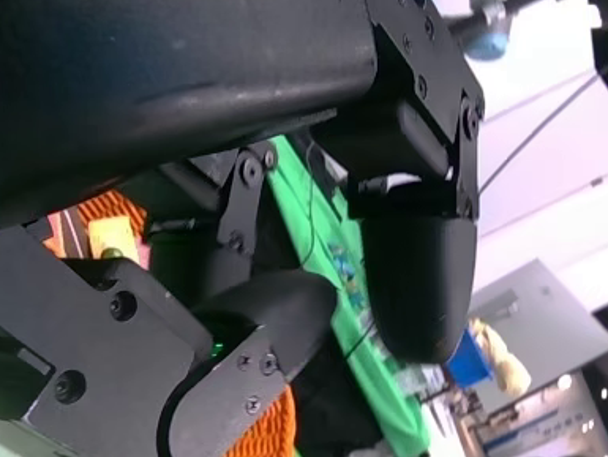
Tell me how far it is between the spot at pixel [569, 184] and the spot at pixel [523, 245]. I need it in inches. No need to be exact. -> Roughly 11 in.
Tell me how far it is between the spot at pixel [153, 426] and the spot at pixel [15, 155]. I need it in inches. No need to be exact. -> Roughly 2 in.
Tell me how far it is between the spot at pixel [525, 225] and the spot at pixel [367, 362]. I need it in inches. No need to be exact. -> Roughly 49 in.
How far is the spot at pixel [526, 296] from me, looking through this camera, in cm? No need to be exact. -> Roughly 163 cm.
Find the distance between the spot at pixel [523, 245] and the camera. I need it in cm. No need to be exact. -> Roughly 215 cm.
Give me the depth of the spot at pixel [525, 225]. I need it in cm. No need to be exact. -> Roughly 209 cm.
